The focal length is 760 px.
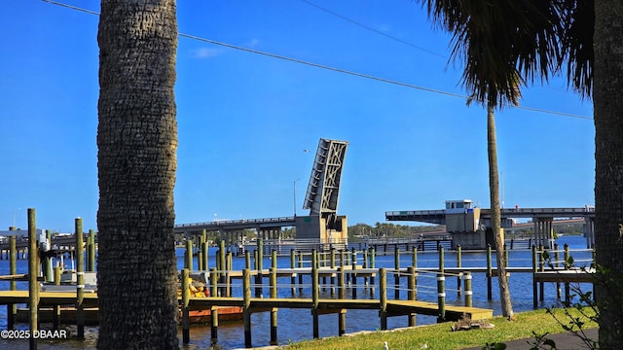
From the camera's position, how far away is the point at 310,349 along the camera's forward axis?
13.3 meters

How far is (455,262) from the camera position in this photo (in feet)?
214

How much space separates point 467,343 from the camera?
39.5ft

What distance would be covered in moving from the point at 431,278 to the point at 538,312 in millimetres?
31210

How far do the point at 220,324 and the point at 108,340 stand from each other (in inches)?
858

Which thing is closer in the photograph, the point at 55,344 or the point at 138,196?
the point at 138,196

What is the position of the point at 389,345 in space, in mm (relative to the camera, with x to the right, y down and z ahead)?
(1264, 2756, 12242)

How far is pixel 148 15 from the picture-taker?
500 cm

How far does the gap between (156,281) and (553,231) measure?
3.15m

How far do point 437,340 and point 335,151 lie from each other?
6557 centimetres

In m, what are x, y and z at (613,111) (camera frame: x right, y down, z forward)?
(2.03, -0.43, 5.09)

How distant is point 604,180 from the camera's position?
5.04 meters

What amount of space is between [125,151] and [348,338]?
10383 mm

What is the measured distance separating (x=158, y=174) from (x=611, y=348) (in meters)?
3.04

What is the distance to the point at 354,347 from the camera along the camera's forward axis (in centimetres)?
1245

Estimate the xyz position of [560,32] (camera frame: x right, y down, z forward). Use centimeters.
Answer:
(241, -138, 736)

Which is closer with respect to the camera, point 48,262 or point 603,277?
point 603,277

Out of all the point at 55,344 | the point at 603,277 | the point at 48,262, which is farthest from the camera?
the point at 48,262

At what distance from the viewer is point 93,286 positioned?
84.8 ft

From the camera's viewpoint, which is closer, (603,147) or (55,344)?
(603,147)

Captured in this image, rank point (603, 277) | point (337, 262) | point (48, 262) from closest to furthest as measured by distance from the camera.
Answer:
point (603, 277) < point (48, 262) < point (337, 262)

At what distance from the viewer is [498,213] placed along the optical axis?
17109mm

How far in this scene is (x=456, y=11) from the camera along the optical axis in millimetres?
7168
